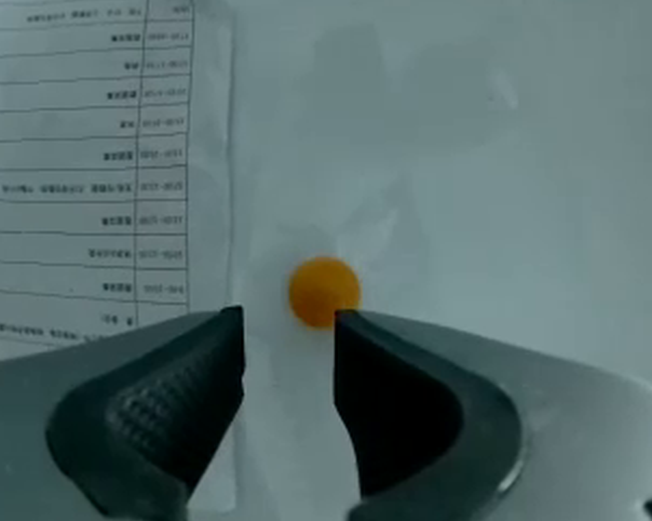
more remote of the point at <232, 344> and the magnet @ <324, 288>	The magnet @ <324, 288>.
lens-to-point at <523, 176> distance	15.1 centimeters.
est. distance the magnet @ <324, 288> to the point at <14, 275>	17.3 centimeters.
sensor-to-point at <497, 225> distance	15.1 centimeters.
the point at <378, 35> depth (from camera)	14.5 centimeters.
the point at <251, 171> distance from lens	14.5 centimeters.
